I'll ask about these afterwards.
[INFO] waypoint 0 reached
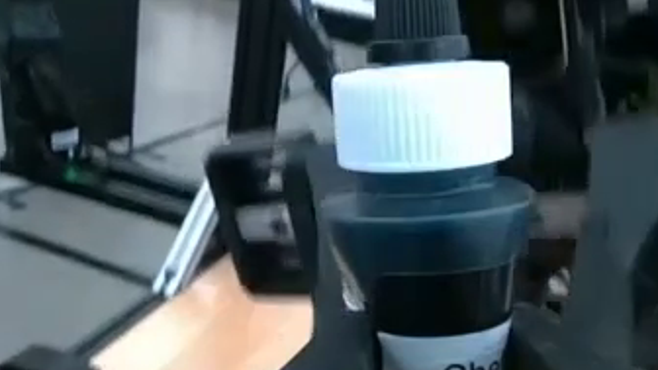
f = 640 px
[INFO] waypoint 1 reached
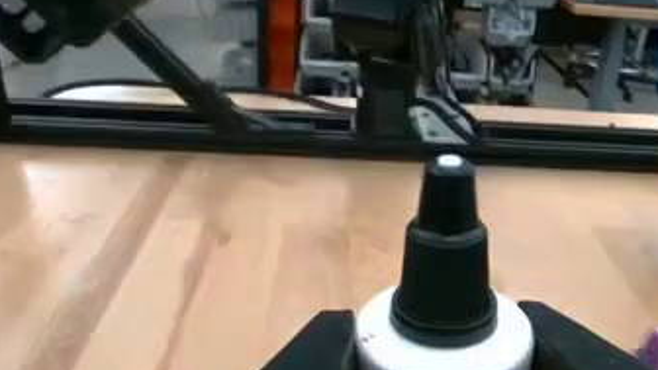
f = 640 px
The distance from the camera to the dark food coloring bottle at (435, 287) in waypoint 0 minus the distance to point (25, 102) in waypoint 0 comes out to -58 centimeters.
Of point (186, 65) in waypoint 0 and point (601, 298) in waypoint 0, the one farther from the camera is point (186, 65) in waypoint 0.
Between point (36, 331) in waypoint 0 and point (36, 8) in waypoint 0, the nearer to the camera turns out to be point (36, 8) in waypoint 0.
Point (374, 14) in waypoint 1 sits 53 centimeters from the camera.
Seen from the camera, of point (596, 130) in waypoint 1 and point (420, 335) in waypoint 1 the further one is point (596, 130) in waypoint 1.
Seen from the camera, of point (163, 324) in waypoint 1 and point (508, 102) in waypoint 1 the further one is point (508, 102) in waypoint 1.
